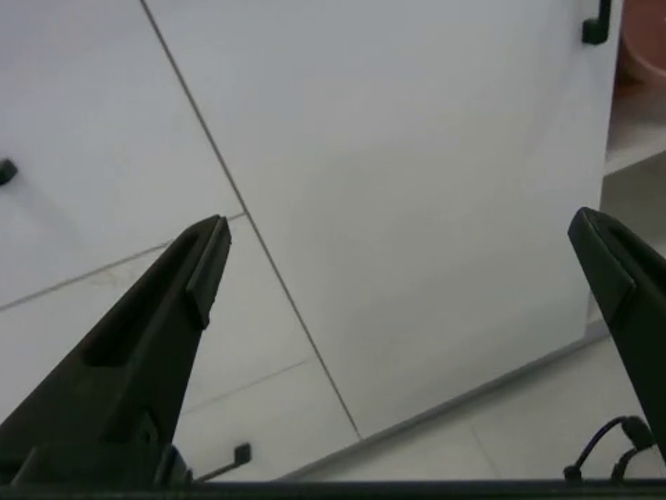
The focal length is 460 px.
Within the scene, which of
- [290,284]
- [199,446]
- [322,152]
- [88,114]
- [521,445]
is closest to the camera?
[88,114]

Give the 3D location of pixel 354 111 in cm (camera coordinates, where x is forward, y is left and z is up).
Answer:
(39.7, -2.0, 11.8)

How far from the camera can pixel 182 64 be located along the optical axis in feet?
1.144

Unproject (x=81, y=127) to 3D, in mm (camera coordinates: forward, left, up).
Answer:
(358, 184, 90)

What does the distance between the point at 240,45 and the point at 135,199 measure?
0.501 ft

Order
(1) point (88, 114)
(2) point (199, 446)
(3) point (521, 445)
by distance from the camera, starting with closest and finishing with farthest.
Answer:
(1) point (88, 114), (2) point (199, 446), (3) point (521, 445)

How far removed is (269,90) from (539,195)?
315 mm

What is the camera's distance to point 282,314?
1.647ft

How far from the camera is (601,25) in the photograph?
39.5 cm

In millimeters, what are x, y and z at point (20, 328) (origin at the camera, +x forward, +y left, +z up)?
(444, 282, -72)

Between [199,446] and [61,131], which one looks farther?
[199,446]

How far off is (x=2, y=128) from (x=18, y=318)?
179 millimetres

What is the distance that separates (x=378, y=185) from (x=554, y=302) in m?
0.341

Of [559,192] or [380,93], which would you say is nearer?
[380,93]

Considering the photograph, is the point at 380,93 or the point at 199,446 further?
the point at 199,446

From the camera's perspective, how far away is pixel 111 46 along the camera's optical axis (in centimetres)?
33.4

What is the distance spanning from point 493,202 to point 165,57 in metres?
0.339

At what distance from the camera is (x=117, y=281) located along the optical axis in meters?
0.436

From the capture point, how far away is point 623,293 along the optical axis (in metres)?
0.100

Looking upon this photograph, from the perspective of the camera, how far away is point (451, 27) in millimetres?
377

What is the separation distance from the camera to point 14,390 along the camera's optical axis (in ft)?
1.583

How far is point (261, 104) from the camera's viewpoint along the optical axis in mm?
377

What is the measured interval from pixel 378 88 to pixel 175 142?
0.171 m
